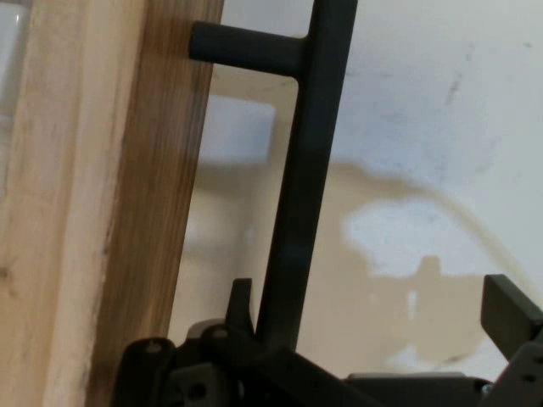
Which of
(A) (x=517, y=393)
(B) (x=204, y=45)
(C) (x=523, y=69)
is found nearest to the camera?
(A) (x=517, y=393)

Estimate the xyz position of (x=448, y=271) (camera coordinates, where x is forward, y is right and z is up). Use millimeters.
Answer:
(249, 85, -33)

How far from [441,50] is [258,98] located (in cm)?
9.1

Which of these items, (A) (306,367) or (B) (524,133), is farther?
(B) (524,133)

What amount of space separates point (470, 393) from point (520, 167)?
0.171 m

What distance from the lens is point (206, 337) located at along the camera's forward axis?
0.126 metres

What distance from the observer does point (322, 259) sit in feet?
0.825

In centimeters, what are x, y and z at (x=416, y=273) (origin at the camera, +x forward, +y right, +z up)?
(25.0, 7.0, -3.4)

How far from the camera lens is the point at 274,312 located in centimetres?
16.6

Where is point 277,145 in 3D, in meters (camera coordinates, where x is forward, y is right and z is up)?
(0.252, 0.003, 0.028)

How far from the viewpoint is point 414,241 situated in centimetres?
25.0

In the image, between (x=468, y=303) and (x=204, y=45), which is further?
(x=468, y=303)

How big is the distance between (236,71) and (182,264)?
0.325 ft

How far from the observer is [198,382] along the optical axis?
112mm

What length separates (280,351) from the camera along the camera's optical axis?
11.1cm

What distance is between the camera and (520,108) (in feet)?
0.811

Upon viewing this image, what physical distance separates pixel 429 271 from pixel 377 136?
0.070 meters

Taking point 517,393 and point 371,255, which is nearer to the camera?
point 517,393

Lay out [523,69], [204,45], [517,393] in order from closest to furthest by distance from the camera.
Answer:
[517,393], [204,45], [523,69]

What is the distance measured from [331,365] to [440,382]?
0.149 metres

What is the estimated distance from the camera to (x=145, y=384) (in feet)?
0.349

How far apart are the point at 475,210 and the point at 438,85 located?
0.063 metres

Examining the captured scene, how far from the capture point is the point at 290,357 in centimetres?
10.9
